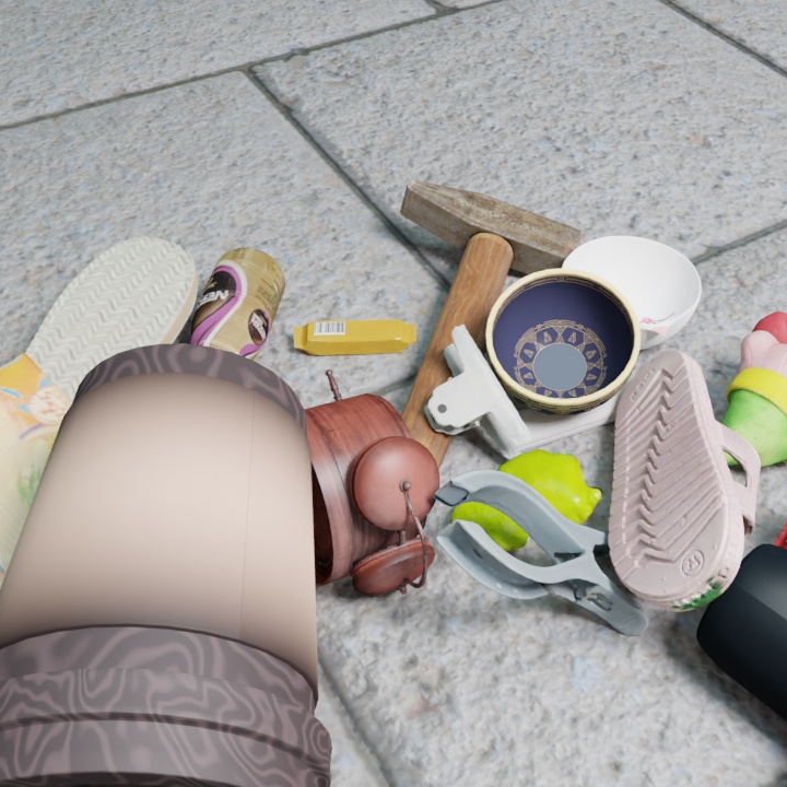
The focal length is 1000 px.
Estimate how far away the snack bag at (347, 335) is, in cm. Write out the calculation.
Edge pixels: (292, 338), (416, 336)
Actual size ≈ 10.1 cm
Apparent size = sqrt((416 - 292)^2 + (338 - 336)^2) = 124 px
Depth = focal length * actual size / apparent size = 1000 * 10.1 / 124 = 81.5 cm
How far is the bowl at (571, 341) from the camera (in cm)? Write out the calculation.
Edge pixels: (485, 341), (640, 341)
Actual size ≈ 11.7 cm
Apparent size = 640 - 485 = 155 px
Depth = focal length * actual size / apparent size = 1000 * 11.7 / 155 = 75.5 cm
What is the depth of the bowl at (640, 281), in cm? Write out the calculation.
Edge pixels: (590, 240), (680, 330)
Actual size ≈ 10.6 cm
Apparent size = sqrt((680 - 590)^2 + (330 - 240)^2) = 127 px
Depth = focal length * actual size / apparent size = 1000 * 10.6 / 127 = 83.5 cm
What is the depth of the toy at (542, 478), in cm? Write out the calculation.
Edge pixels: (451, 520), (580, 467)
Actual size ≈ 9.7 cm
Apparent size = sqrt((580 - 451)^2 + (520 - 467)^2) = 139 px
Depth = focal length * actual size / apparent size = 1000 * 9.7 / 139 = 69.8 cm
